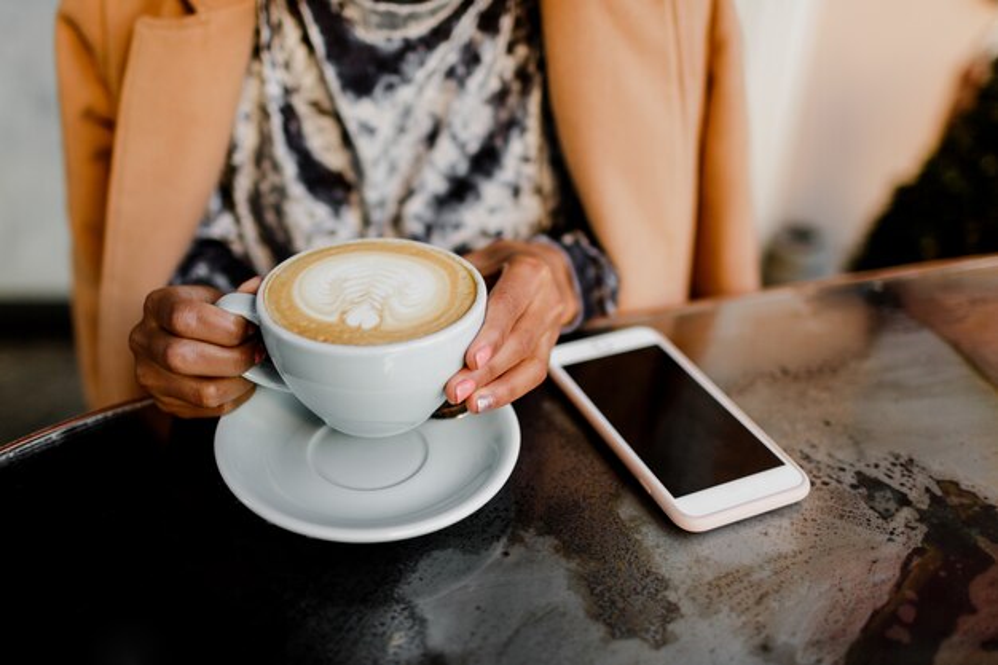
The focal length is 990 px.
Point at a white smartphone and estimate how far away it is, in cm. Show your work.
Position in the image: (675, 429)
Edges: (563, 343), (780, 506)
Apparent size = sqrt((780 - 563)**2 + (506 - 343)**2) = 271 px
Real size ~ 14.5 cm
Depth = focal length * real size / apparent size = 990 * 14.5 / 271 = 53.0 cm
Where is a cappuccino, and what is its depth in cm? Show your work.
Position in the image: (370, 292)
Edges: (263, 299), (475, 286)
Apparent size = sqrt((475 - 263)**2 + (299 - 286)**2) = 212 px
Real size ~ 10.1 cm
Depth = focal length * real size / apparent size = 990 * 10.1 / 212 = 47.2 cm
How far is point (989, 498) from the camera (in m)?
0.503
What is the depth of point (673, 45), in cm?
71.9
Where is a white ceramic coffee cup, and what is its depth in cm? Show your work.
Position in the image: (362, 370)
Edges: (254, 367), (458, 367)
Apparent size = 458 - 254 = 204 px
Real size ~ 9.3 cm
Depth = focal length * real size / apparent size = 990 * 9.3 / 204 = 45.1 cm
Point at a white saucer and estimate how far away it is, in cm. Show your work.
Position in the image: (362, 471)
Edges: (219, 464), (509, 474)
Apparent size = sqrt((509 - 219)**2 + (474 - 464)**2) = 290 px
Real size ~ 14.1 cm
Depth = focal length * real size / apparent size = 990 * 14.1 / 290 = 48.1 cm
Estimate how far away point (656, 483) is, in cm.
48.4
